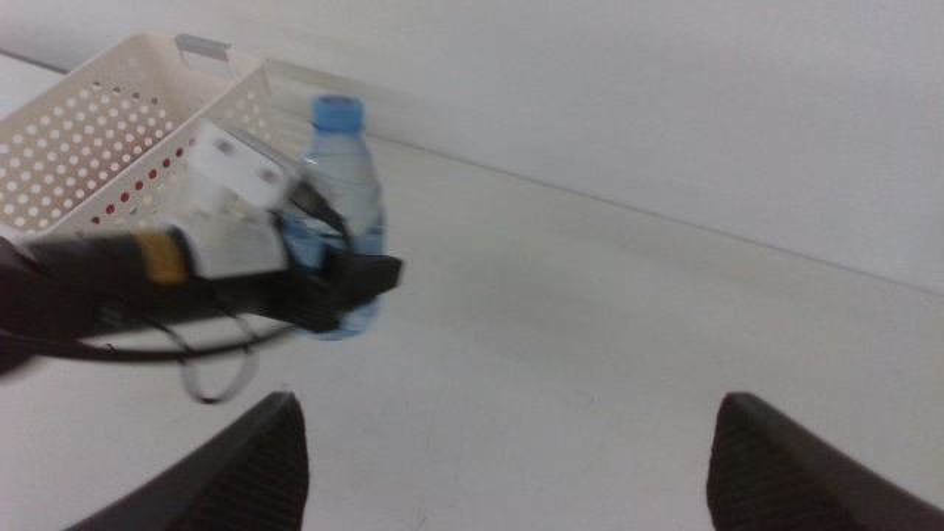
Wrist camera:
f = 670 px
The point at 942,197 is 10.2 centimetres above the table.
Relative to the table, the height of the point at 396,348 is 0.0 centimetres.
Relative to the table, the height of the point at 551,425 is 0.0 centimetres.
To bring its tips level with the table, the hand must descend 35.2 centimetres.
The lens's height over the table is 46.1 centimetres.
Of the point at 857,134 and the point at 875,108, the point at 875,108 is higher.
